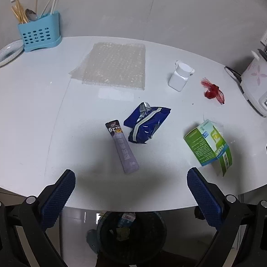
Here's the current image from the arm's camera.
[request] Can you estimate how long the crumpled blue wrapper near <146, 125> is? (in cm) Roughly is fine.
[reply] 8 centimeters
[request] To pick up the crumpled blue wrapper near <146, 125>, how wide is it across? (in cm) Roughly is fine.
[reply] 6 centimeters
[request] What's the depth to the crumpled blue wrapper near <146, 125>? (in cm) Roughly is fine.
[reply] 25 centimeters
